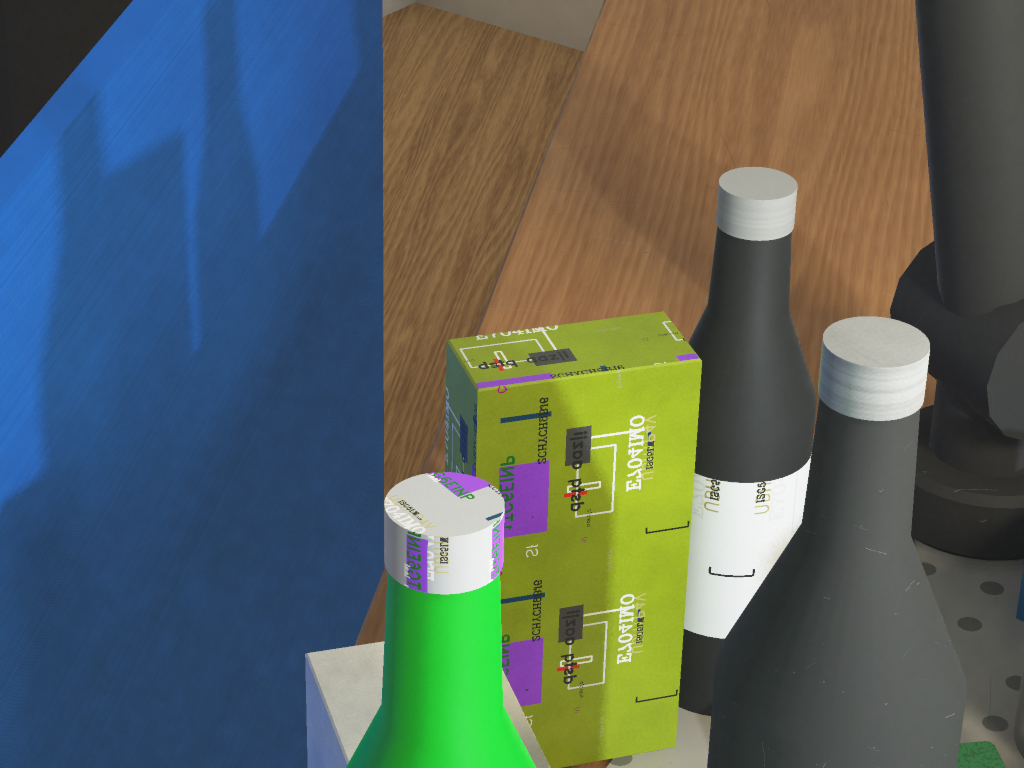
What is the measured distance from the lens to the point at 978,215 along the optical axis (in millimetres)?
1079

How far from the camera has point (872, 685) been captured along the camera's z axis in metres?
0.726

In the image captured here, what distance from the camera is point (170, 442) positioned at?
1.516 m

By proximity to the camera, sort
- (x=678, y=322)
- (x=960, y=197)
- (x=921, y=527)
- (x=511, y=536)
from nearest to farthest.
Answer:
(x=511, y=536) → (x=960, y=197) → (x=921, y=527) → (x=678, y=322)

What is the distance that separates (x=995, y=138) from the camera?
105.6 centimetres

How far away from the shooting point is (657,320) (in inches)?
37.92

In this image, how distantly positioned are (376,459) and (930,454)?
41.87 inches

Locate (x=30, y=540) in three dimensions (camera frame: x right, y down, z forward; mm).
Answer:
(-244, 79, 1273)

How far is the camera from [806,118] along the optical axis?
5.235ft

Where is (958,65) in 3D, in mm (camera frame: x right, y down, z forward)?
(185, -132, 1041)

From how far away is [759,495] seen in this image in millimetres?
993

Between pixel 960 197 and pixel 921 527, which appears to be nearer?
pixel 960 197

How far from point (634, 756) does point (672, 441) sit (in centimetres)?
14.8

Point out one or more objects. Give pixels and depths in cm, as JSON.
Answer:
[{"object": "bottle", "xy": [744, 419], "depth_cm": 97.8}]

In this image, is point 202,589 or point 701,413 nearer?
point 701,413

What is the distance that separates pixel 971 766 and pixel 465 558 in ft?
1.322

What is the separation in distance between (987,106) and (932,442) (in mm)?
187

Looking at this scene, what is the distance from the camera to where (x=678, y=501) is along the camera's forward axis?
38.05 inches
